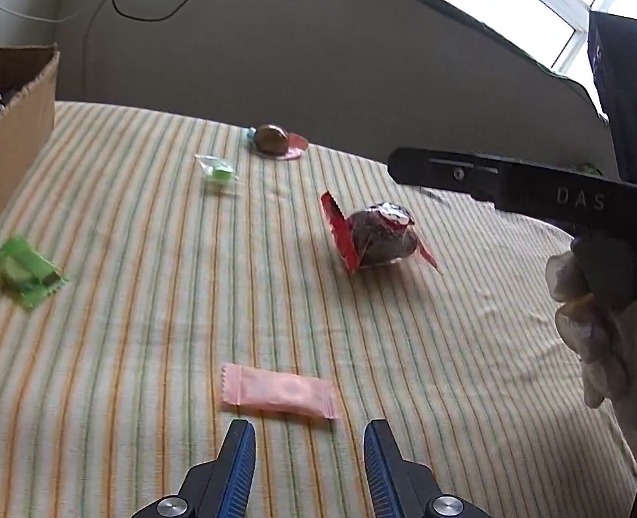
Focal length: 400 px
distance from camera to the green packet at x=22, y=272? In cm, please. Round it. 14 centimeters
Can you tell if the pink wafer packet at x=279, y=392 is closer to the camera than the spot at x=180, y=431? no
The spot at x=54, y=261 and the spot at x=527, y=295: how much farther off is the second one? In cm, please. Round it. 14 centimeters
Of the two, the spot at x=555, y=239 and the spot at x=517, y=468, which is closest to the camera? the spot at x=517, y=468
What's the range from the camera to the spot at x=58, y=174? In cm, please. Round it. 20 centimeters
